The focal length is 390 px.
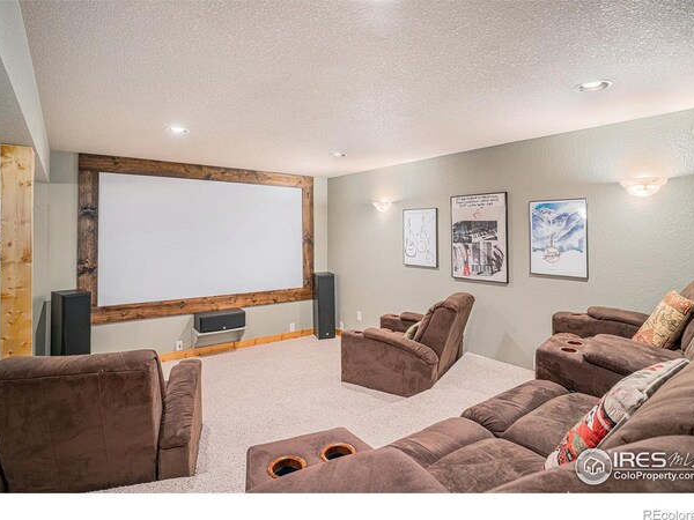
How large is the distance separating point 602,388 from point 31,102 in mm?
3925

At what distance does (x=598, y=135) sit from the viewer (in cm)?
351

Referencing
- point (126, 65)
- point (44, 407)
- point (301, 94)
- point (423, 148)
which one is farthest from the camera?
point (423, 148)

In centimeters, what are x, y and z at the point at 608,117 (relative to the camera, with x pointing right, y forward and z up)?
(218, 324, 119)

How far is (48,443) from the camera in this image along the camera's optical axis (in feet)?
6.11

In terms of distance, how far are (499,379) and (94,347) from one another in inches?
178

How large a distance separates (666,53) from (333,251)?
4.84 meters

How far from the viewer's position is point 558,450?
1.44 m

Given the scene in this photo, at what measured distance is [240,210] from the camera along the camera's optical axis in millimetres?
5532

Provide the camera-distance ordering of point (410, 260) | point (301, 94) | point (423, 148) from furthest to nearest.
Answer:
point (410, 260)
point (423, 148)
point (301, 94)

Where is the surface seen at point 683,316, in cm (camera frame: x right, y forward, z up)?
(229, 265, -38)

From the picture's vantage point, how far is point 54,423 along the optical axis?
72.4 inches

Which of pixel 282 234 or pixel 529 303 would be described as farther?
pixel 282 234

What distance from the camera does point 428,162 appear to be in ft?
16.2

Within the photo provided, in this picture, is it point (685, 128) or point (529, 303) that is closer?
point (685, 128)

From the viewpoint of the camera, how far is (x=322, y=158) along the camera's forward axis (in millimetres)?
4859

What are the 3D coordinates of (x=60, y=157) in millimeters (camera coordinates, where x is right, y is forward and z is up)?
(-3170, 4309, 1134)

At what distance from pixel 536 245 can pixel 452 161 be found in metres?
1.41

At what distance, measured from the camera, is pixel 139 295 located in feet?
15.7

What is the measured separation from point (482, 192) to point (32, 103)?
3997mm

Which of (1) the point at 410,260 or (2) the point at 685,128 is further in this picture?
(1) the point at 410,260

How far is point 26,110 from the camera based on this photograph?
6.78 feet

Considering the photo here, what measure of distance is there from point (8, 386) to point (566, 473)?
7.08 feet
